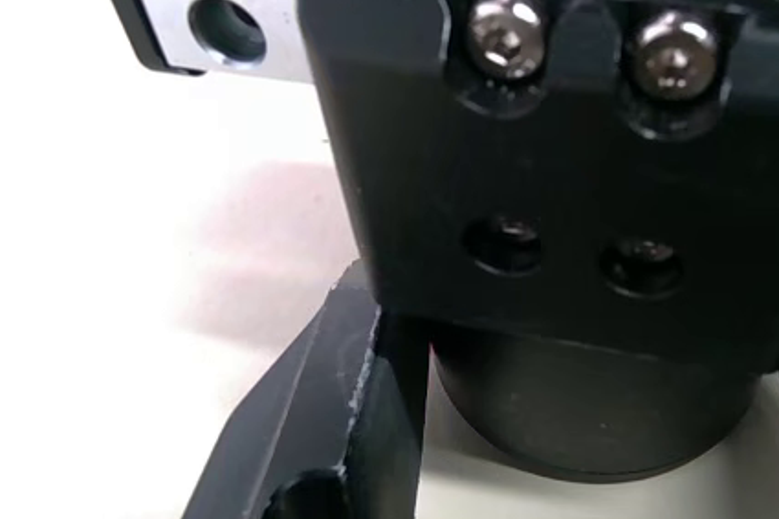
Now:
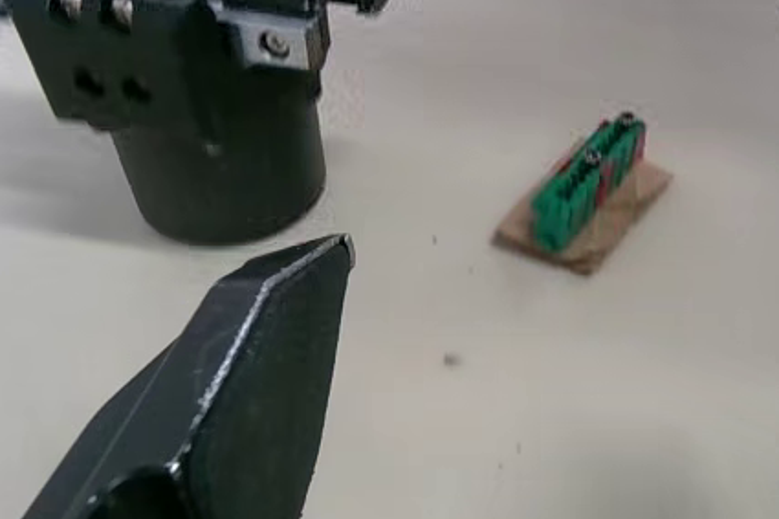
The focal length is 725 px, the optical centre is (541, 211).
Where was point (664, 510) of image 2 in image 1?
out of view
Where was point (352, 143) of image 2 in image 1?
hidden
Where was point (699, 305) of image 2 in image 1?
out of view
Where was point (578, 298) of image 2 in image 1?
out of view
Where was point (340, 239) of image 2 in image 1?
on the gripper
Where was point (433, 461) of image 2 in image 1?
out of view
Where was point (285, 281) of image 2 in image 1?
on the gripper
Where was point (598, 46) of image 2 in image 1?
out of view
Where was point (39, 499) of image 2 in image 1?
on the gripper
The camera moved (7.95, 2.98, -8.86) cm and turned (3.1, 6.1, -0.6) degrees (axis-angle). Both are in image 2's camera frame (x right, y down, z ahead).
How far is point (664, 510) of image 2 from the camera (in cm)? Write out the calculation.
Match in image 1: out of view, so can't triangulate
Estimated depth ≈ 13.3 cm
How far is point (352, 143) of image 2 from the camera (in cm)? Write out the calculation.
Match in image 1: hidden, so can't triangulate
Estimated depth ≈ 21.1 cm
